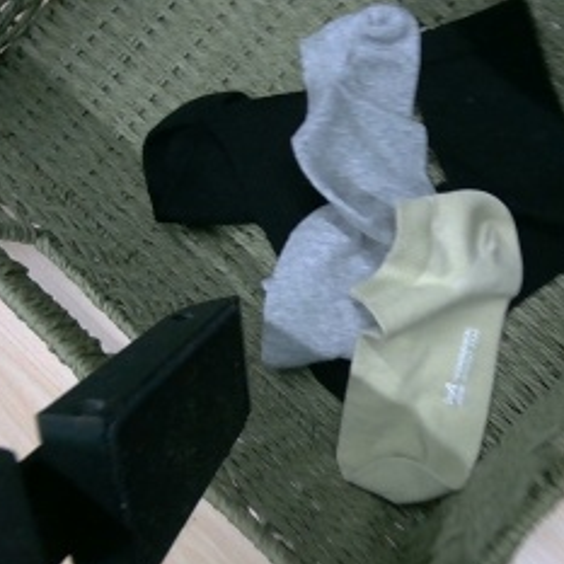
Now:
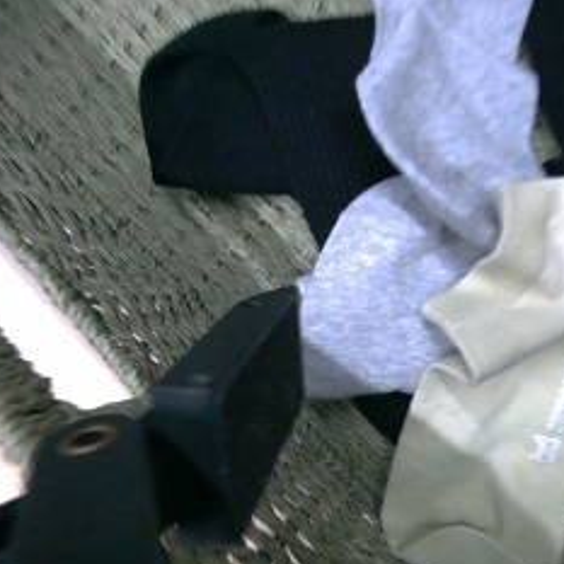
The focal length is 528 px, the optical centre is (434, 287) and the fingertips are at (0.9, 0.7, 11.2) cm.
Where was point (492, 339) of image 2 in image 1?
[399, 309]
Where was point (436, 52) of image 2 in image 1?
[350, 114]
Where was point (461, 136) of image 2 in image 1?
[371, 171]
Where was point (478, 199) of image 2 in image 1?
[385, 214]
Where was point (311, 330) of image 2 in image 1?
[273, 314]
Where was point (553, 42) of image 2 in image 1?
[436, 101]
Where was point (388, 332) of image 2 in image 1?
[328, 312]
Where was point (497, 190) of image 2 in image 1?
[394, 205]
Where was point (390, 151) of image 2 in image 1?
[317, 184]
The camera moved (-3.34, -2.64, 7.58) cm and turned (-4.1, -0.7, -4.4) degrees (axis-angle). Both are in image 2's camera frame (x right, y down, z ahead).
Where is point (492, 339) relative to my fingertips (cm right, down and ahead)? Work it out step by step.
Same point in image 1: (399, 309)
Lens distortion: small
Without the rotation = (399, 309) rotated by (4.1, 0.7, 4.4) degrees = (405, 269)
Shift in x = 405 − 492 = -87 px
Pixels from centre = 405 − 434 = -29 px
Depth = (focal length × move right − pixels from centre × move ahead) / shift = (528 × (-3.34) − (-29) × 7.58) / (-87) = (-1763.52 − (-219.82)) / (-87) = -1543.7 / (-87) = 17.7 cm
Right of the camera = (x − centre x) × depth / focal length = (492 − 434) × 17.7 / 528 = 1.9 cm
Down from the camera = (y − centre y) × depth / focal length = (339 − 287) × 17.7 / 528 = 1.7 cm
Offset = (right, down, depth) − fingertips = (1.9, 1.7, 17.7) − (0.9, 0.7, 11.2) = (1.0, 1.0, 6.5) cm
Between the fingers? no
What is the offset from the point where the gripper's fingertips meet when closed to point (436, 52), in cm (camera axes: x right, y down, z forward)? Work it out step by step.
Same point in image 1: (350, 114)
Lens distortion: small
Without the rotation = (350, 114) rotated by (4.1, 0.7, 4.4) degrees = (370, 66)
Shift in x = 370 − 436 = -66 px
Pixels from centre = 370 − 434 = -64 px
Depth = (focal length × move right − pixels from centre × move ahead) / shift = (528 × (-3.34) − (-64) × 7.58) / (-66) = (-1763.52 − (-485.12)) / (-66) = -1278.4 / (-66) = 19.4 cm
Right of the camera = (x − centre x) × depth / focal length = (436 − 434) × 19.4 / 528 = 0.1 cm
Down from the camera = (y − centre y) × depth / focal length = (52 − 287) × 19.4 / 528 = -8.6 cm
Offset = (right, down, depth) − fingertips = (0.1, -8.6, 19.4) − (0.9, 0.7, 11.2) = (-0.8, -9.3, 8.2) cm
Between the fingers? no
